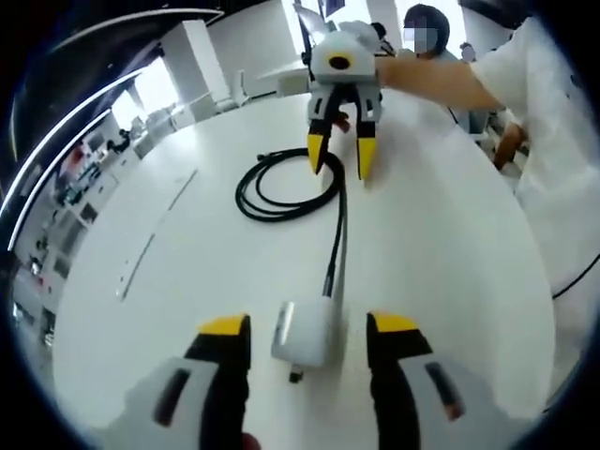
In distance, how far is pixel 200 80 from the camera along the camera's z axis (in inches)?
101.44

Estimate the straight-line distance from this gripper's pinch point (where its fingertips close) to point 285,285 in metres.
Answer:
0.05

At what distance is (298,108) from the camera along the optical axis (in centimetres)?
48.1

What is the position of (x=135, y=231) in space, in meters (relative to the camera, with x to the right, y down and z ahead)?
(-0.339, 0.013, 0.289)

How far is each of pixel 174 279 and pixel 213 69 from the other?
426.6 cm

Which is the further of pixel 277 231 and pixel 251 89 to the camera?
pixel 251 89

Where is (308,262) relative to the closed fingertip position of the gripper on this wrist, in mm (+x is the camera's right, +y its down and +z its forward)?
(7, -15, 56)

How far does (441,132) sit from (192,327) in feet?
1.61

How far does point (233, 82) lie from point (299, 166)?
115.58 inches

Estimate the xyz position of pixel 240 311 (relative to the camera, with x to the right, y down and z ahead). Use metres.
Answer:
(-0.058, 0.079, 0.161)

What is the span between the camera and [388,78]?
23.3 centimetres

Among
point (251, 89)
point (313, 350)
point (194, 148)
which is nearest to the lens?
point (313, 350)

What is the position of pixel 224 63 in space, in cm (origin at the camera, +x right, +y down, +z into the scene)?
(-158.3, -319.7, 269.3)

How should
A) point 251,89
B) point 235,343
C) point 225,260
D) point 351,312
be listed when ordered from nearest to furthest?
point 235,343 < point 351,312 < point 225,260 < point 251,89

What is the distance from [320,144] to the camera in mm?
220

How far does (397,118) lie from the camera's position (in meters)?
0.34

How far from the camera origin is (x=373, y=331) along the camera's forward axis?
86 mm

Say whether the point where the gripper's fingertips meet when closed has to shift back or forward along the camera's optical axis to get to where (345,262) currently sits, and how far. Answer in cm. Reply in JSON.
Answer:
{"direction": "forward", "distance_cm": 4.9}

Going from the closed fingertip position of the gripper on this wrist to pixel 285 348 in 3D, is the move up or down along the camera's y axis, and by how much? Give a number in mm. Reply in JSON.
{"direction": "down", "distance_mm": 24}

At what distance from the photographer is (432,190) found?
0.662 feet

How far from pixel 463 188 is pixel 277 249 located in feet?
0.81

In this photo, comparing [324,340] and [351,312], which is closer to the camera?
[324,340]

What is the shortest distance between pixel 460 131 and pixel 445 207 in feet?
0.86

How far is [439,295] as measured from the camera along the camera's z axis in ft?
0.43

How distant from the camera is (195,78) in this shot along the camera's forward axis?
2.54 m

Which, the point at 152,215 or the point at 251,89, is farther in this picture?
the point at 251,89
